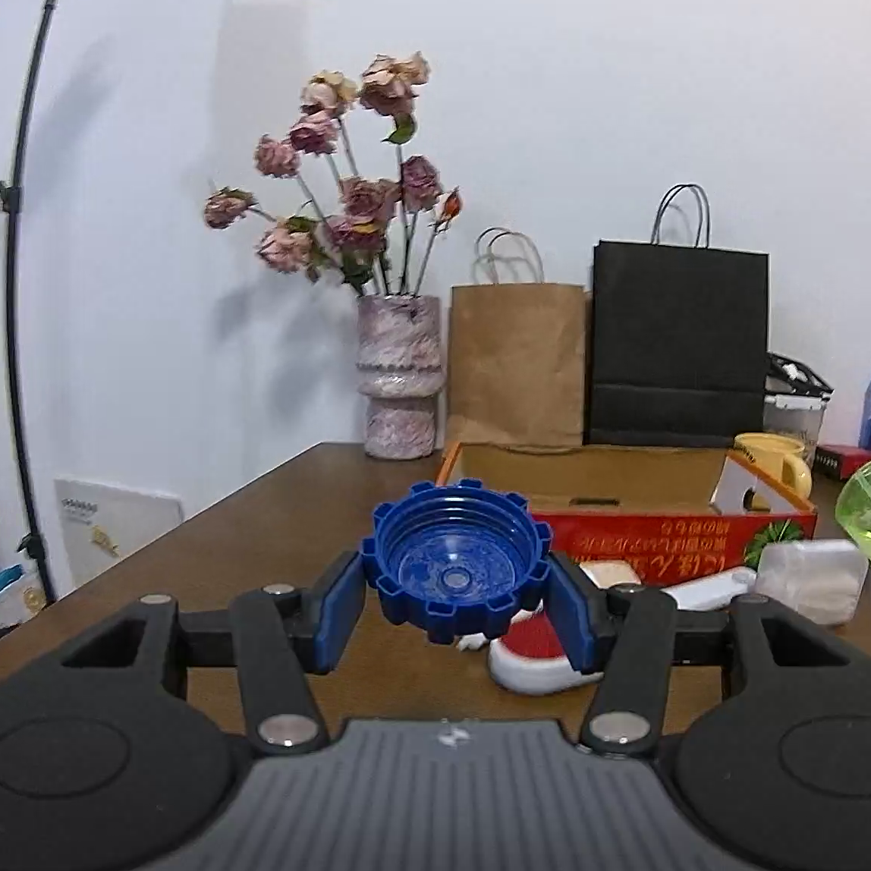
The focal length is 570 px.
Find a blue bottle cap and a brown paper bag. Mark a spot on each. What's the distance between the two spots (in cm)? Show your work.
Blue bottle cap: at (457, 557), depth ~ 15.6 cm
Brown paper bag: at (516, 375), depth ~ 81.5 cm
Difference in the image plane ~ 13.7 cm
Depth difference = 81.5 - 15.6 = 65.9 cm
Straight-line distance = sqrt(difference in the image plane**2 + depth difference**2) = sqrt(13.7**2 + 65.9**2) = 67.3 cm
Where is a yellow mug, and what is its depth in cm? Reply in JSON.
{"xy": [777, 454], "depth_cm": 60.0}
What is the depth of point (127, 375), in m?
1.028
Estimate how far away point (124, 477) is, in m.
1.081
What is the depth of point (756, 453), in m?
0.615
